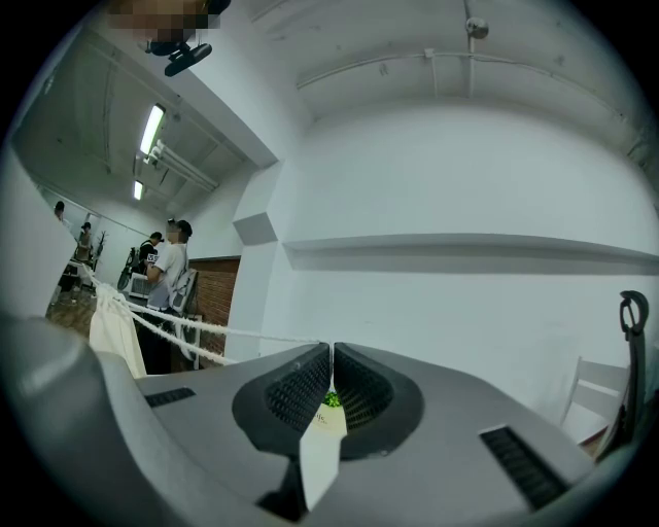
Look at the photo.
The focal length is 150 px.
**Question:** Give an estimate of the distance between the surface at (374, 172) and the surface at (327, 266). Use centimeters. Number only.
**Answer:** 70.0

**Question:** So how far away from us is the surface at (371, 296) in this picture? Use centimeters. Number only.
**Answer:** 85.9

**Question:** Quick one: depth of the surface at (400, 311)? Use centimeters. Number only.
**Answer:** 77.1

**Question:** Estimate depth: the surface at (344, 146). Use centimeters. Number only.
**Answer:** 112.6

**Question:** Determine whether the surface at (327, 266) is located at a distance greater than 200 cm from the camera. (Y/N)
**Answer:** N

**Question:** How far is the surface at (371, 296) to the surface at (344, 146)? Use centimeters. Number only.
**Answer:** 121.4

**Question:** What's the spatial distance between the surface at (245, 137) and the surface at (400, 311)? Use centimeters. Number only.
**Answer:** 157.6

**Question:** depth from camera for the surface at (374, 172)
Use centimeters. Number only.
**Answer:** 92.1

